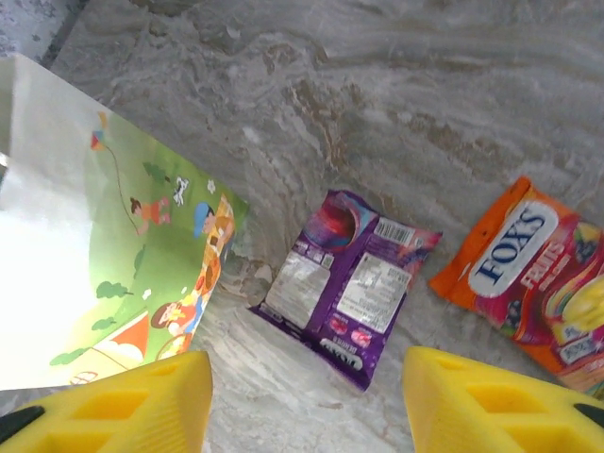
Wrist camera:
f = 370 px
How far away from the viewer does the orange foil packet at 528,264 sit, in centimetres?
Somewhere near 30.4 cm.
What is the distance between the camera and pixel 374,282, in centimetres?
33.8 cm, roughly.
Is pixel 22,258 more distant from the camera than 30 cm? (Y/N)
N.
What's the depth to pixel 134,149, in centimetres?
About 26.5 cm.
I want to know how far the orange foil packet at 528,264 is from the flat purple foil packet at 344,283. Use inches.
approx 6.1 in
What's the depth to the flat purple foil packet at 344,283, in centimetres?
That's 34.5 cm.
